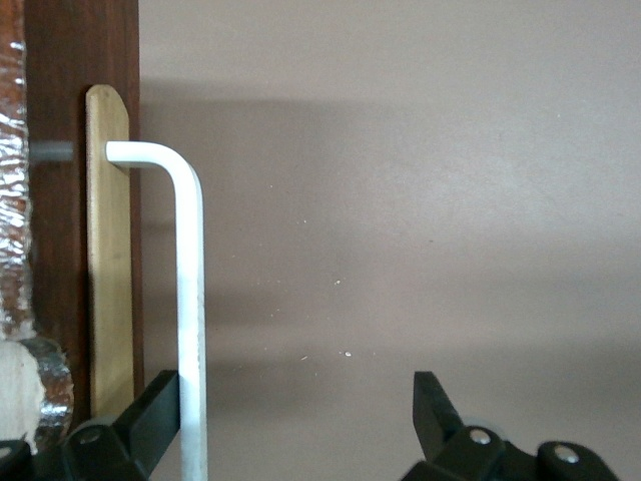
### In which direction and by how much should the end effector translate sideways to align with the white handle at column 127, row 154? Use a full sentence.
The arm's lateral step to align the jaws with the white handle at column 127, row 154 is 6.0 cm left.

